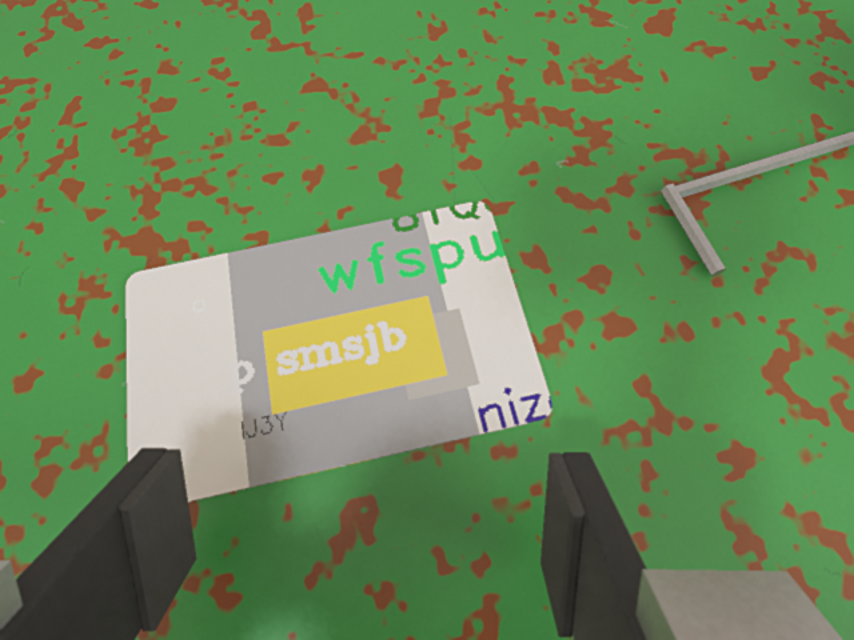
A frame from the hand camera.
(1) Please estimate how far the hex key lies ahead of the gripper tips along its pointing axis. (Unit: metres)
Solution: ~0.056 metres.
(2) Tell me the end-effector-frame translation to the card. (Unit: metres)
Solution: Left by 0.011 metres / up by 0.017 metres / forward by 0.031 metres.
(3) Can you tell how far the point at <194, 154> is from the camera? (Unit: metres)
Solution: ~0.144 metres.
